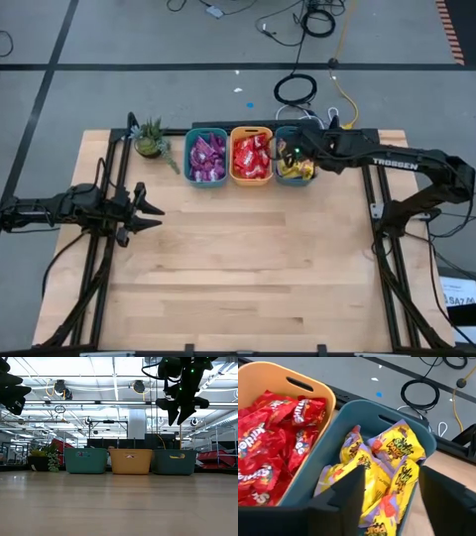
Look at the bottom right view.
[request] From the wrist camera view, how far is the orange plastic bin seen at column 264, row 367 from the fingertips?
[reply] About 262 mm.
